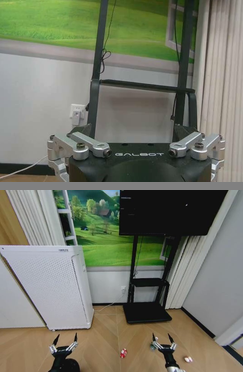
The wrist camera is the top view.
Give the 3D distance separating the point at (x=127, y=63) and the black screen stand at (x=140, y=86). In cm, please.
33.2
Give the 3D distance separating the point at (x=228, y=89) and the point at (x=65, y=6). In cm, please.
111.7
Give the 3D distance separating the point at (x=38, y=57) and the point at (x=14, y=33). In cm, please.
19.1
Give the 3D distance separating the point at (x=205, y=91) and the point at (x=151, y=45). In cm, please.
44.2
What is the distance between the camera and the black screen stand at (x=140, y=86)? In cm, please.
83.3
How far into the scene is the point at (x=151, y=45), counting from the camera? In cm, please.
114.3
